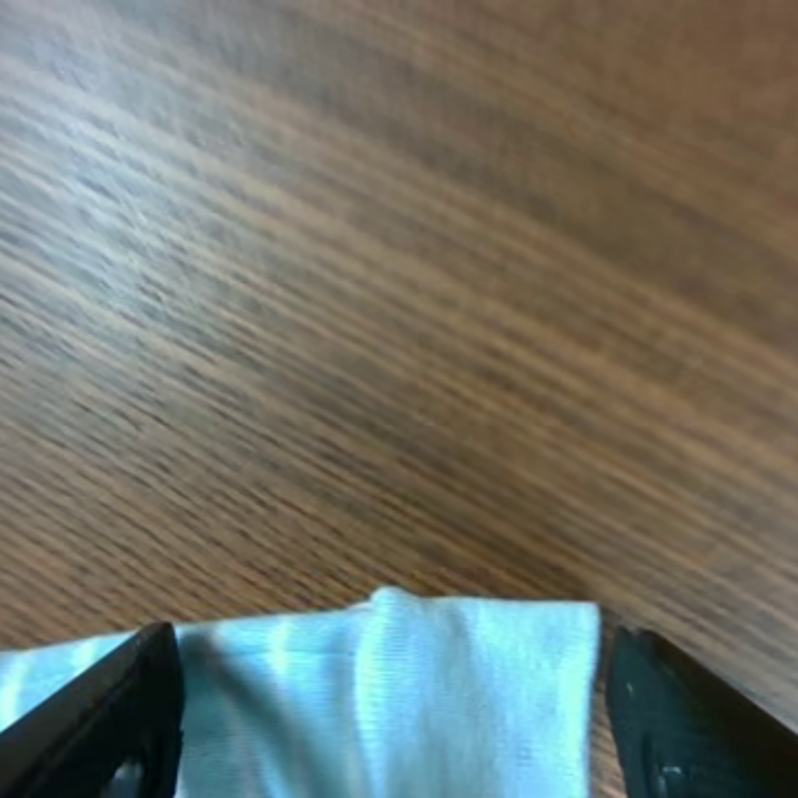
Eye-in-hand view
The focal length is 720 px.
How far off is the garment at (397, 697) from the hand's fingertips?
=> Around 1.3 centimeters, I'd say.
